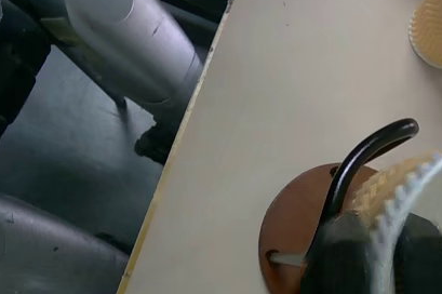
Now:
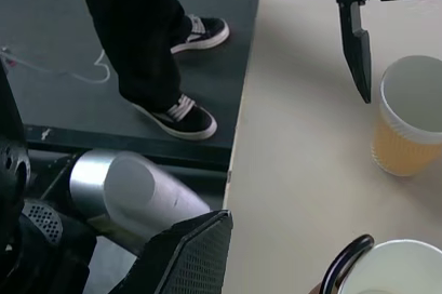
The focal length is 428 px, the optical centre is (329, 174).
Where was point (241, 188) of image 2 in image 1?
[242, 26]
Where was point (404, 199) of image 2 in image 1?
[432, 95]
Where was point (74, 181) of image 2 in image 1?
out of view
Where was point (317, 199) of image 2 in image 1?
[331, 66]
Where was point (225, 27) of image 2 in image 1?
out of view
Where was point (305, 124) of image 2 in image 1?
out of view
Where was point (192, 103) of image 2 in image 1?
out of view
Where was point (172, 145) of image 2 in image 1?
out of view
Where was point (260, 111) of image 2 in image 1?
out of view
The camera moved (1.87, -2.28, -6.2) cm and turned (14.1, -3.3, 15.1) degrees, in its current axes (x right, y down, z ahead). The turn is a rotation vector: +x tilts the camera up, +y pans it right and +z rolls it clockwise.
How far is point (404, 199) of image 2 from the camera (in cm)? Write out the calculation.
Same point in image 1: (432, 95)
Lens distortion: small
With the camera's turn undone = (432, 95) rotated by (-14.1, 3.3, -15.1) degrees = (445, 173)
Parallax in x = 445 − 404 = 41 px
Pixels from centre = 445 − 329 = 116 px
Depth = (focal length × move right − pixels from centre × move ahead) / parallax = (428 × 1.87 − 116 × (-6.2)) / 41 = (800.36 − (-719.2)) / 41 = 1519.56 / 41 = 37.1 cm
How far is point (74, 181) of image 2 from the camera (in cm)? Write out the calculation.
Same point in image 1: out of view, so can't triangulate
Depth by eye ≈ 41.8 cm
